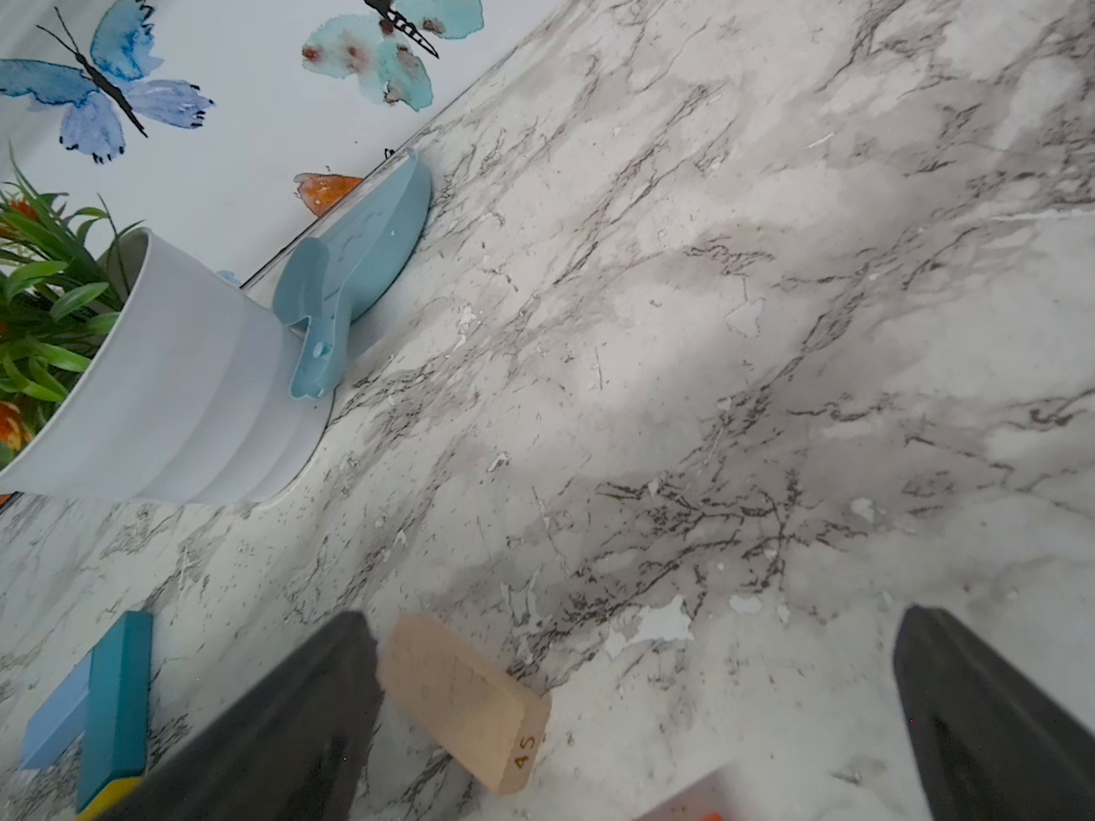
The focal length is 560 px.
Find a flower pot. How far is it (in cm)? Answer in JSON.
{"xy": [180, 421], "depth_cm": 26.6}
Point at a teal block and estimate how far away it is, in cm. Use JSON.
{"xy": [119, 662], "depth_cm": 31.6}
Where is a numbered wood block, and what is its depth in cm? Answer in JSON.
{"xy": [457, 694], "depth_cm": 19.9}
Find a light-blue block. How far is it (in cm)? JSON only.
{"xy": [52, 732], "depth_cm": 32.4}
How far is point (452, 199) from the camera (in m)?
0.378
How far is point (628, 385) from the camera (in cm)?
23.6
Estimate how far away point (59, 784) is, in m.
0.322
